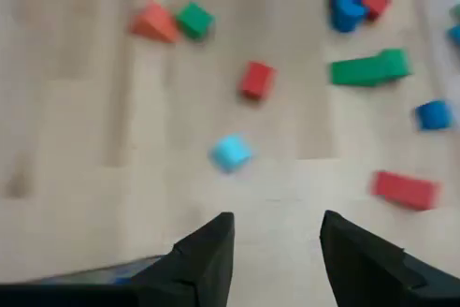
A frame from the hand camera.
### When the small green block near (195, 20) and the red block near (409, 191) are slid together sideways, which edge of the small green block near (195, 20) makes contact, right or left?
Right

### If you swept your gaze across the photo from one side edge to the other, which edge, right or left, should you start from to reach the red block near (409, 191) as early as possible?
Right

